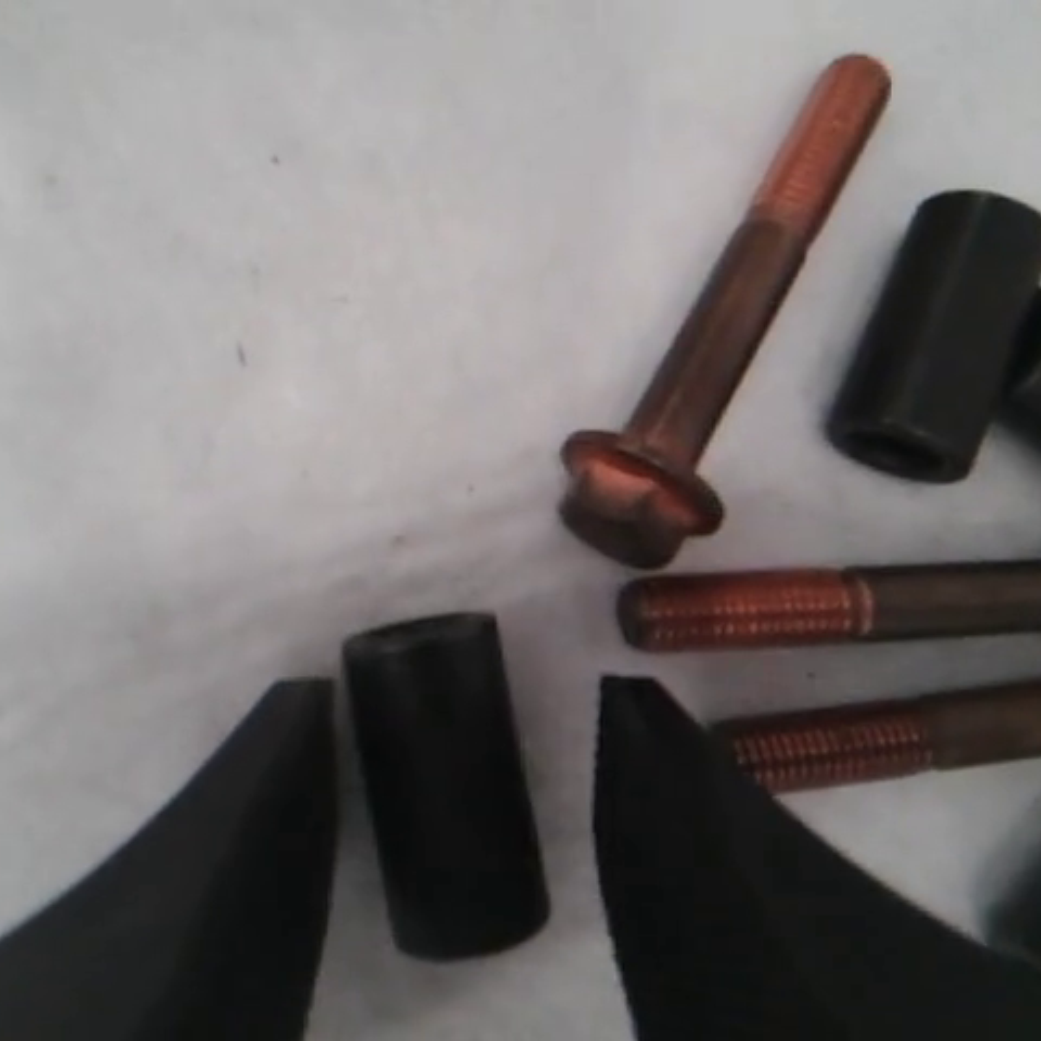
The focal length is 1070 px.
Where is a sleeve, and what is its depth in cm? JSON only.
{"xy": [447, 792], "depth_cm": 10.9}
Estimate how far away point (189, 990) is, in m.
0.063
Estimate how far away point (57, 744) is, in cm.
11.6
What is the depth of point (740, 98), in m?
0.137
